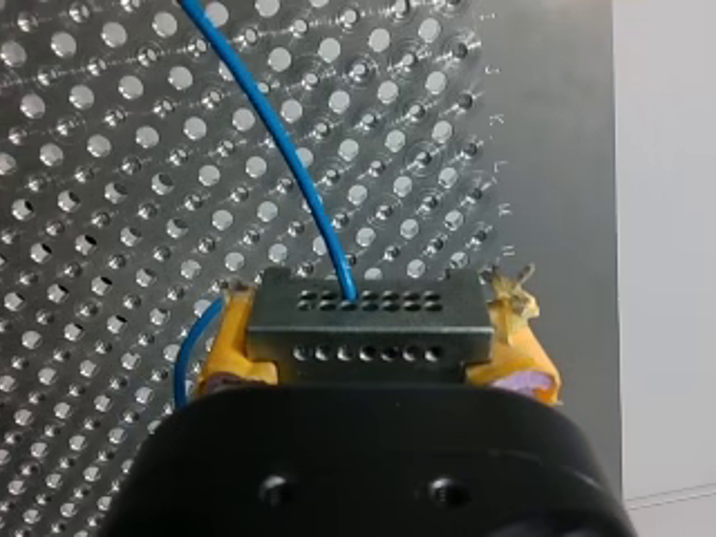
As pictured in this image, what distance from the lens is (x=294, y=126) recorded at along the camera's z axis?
306 millimetres

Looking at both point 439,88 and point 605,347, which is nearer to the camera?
point 439,88

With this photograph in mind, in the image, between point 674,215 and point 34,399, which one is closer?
point 34,399

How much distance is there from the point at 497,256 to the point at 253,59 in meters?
0.148

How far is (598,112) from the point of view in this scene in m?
0.310

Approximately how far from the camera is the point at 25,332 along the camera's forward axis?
1.035ft

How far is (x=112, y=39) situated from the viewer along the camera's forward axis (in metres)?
0.289

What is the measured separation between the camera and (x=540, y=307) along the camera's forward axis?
0.347 m

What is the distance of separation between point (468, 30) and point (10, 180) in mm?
206

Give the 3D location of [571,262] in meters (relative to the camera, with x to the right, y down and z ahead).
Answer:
(0.108, -0.003, 0.339)

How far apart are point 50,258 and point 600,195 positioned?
0.258m

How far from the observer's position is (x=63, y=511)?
1.178 feet

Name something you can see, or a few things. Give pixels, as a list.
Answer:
- dark grey connector (370, 318)

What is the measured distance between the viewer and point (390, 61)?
0.298 meters

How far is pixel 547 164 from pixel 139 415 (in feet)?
0.766

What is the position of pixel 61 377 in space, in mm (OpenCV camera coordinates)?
(-142, 52, 326)

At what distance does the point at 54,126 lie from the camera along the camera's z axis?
291 millimetres

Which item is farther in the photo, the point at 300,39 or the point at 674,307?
the point at 674,307
